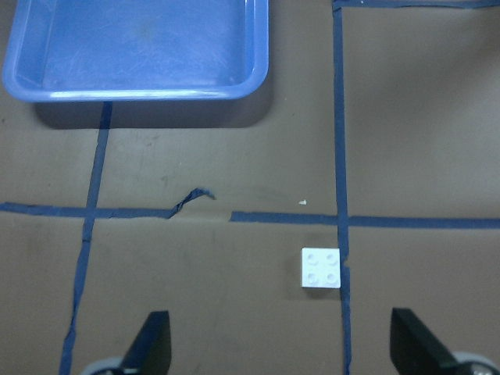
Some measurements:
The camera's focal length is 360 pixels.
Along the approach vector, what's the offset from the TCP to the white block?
roughly 14.3 cm
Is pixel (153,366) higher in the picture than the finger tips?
no
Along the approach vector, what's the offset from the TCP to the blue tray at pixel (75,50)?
roughly 25.6 cm
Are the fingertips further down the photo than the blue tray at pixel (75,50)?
yes
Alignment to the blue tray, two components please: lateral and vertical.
left 20.5 cm, up 18.0 cm
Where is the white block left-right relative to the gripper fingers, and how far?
right 4.5 cm
